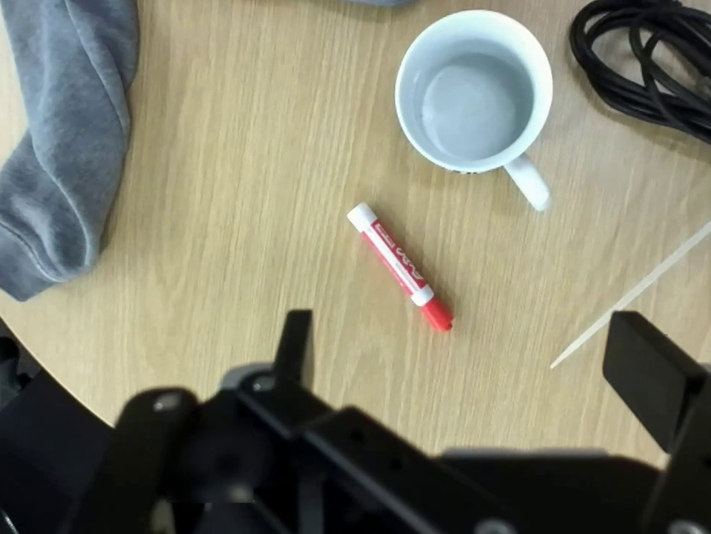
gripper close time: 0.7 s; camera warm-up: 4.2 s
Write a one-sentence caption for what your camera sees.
A marker, a white mug, a coiled black cable and grey fabric lie on a wooden table beneath a black gripper.
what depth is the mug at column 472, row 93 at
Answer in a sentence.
I'd estimate 40.3 cm.
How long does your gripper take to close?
My gripper takes 0.7 s to close.
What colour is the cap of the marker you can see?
Red
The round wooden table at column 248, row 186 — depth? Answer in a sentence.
The camera is 46.1 cm from the round wooden table at column 248, row 186.
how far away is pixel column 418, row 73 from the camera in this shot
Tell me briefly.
35.3 cm.
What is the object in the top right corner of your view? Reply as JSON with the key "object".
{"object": "coiled cable"}
